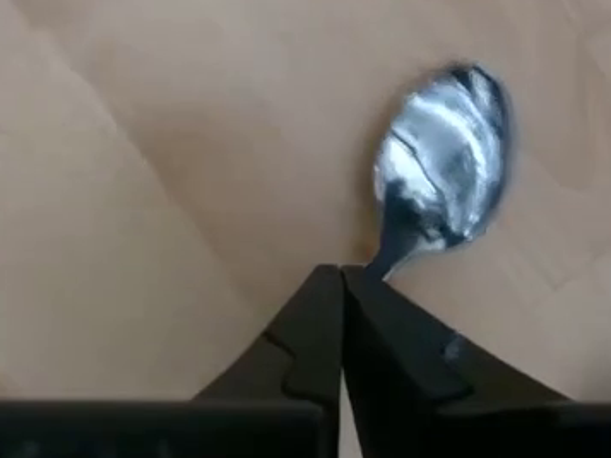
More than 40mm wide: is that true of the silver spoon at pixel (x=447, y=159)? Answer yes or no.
no

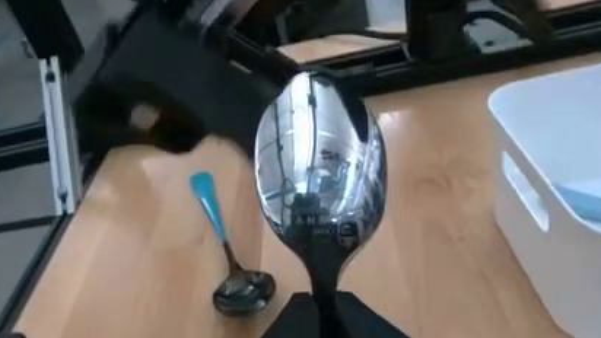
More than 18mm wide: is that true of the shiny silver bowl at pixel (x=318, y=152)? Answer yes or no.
yes

